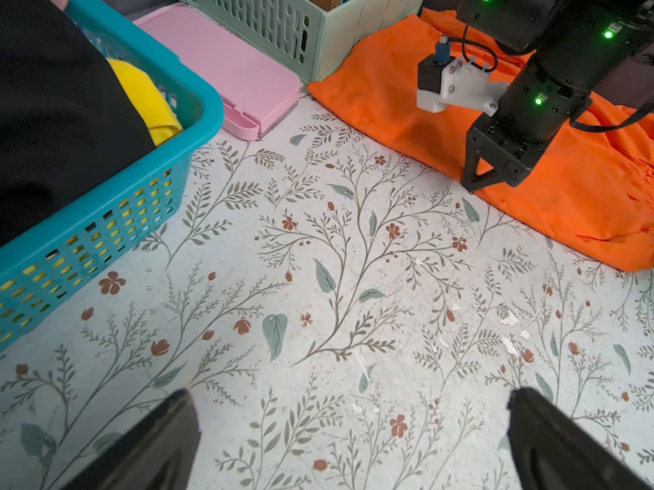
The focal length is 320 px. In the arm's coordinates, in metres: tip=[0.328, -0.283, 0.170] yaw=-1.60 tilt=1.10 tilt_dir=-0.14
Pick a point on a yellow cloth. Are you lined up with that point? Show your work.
Yellow cloth: pixel (147, 99)
Going straight down, the gripper lands at: (300, 437)
Offset right in the picture ≈ -0.120 m
Offset up in the picture ≈ 0.161 m
Picture right, in the arm's axes = (cos(yaw), sin(yaw)) = (cos(-1.60), sin(-1.60)) = (-0.029, -1.000)
Picture up, in the arm's axes = (-sin(yaw), cos(yaw)) = (1.000, -0.029)
Move = offset right × picture right + offset up × picture up = -0.120 × (-0.029, -1.000) + 0.161 × (1.000, -0.029) = (0.164, 0.115) m
Goal = tip + move = (0.328, -0.283) + (0.164, 0.115) = (0.492, -0.168) m
Distance to move = √(0.164² + 0.115²) = 0.200 m
Lined up (within 0.02 m)? 0.200 ≥ 0.02, so no
